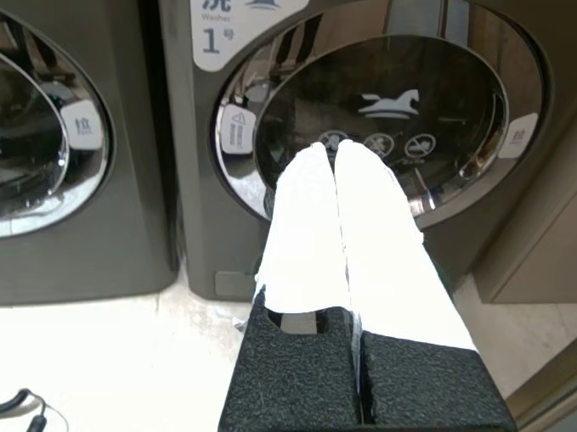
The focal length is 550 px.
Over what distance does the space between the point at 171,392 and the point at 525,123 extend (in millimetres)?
875

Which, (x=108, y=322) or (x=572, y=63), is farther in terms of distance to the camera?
(x=108, y=322)

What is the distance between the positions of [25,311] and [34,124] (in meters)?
0.577

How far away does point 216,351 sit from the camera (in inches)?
49.03

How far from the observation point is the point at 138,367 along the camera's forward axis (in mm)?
1209

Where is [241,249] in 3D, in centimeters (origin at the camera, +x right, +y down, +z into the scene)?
(-9.8, 6.6, 113.8)

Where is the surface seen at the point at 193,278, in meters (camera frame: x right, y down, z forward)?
(-0.216, 0.139, 1.248)

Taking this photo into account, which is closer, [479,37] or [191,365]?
[479,37]

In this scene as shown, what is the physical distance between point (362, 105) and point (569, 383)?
0.509 metres

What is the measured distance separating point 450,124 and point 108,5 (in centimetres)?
54.6

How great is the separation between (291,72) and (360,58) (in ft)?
0.324

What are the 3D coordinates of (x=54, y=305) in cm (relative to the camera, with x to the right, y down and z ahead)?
(-53.6, 20.4, 126.5)

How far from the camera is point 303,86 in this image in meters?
0.794

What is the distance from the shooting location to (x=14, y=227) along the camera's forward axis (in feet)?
3.300

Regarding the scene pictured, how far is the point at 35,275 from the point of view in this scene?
115.3cm

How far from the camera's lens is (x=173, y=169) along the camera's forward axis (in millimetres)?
1024

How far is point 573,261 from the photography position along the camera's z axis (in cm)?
121.3

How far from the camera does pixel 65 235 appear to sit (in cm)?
106.0

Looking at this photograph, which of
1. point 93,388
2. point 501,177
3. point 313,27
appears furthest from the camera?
point 93,388

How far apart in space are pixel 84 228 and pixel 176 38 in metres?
0.480

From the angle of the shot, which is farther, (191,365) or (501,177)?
(191,365)

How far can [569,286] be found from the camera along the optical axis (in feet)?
4.297

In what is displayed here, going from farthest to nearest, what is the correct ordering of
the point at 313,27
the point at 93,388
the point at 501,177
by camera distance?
the point at 93,388 → the point at 501,177 → the point at 313,27
